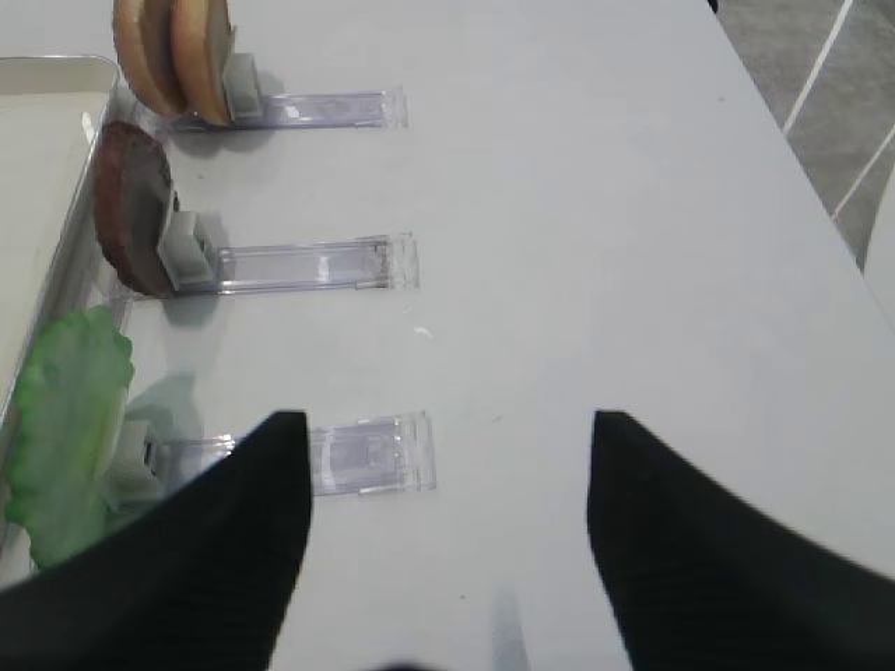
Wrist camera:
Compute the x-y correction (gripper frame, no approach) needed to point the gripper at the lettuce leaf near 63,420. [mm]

Left: 144 mm and down: 64 mm

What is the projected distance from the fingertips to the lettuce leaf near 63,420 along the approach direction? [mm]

122 mm

